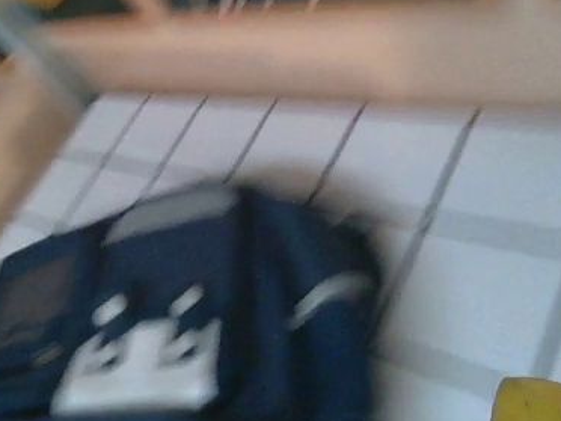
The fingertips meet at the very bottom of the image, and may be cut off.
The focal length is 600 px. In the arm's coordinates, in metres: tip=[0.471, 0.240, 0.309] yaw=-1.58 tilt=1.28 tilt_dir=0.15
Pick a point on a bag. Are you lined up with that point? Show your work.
Bag: pixel (193, 328)
Spot straight below the gripper: below the image
Error right in the image: about -0.131 m
Error up in the image: about 0.176 m
Image right, in the arm's axes = (cos(yaw), sin(yaw)) = (cos(-1.58), sin(-1.58)) = (-0.009, -1.000)
Image up, in the arm's axes = (-sin(yaw), cos(yaw)) = (1.000, -0.009)
Move = error right * image right + error up * image up = -0.131 * (-0.009, -1.000) + 0.176 * (1.000, -0.009) = (0.177, 0.129) m
Target = tip + move = (0.471, 0.240) + (0.177, 0.129) = (0.648, 0.369) m
Distance to move = sqrt(0.177^2 + 0.129^2) = 0.219 m
Lined up (within 0.02 m)? 0.219 >= 0.02, so no
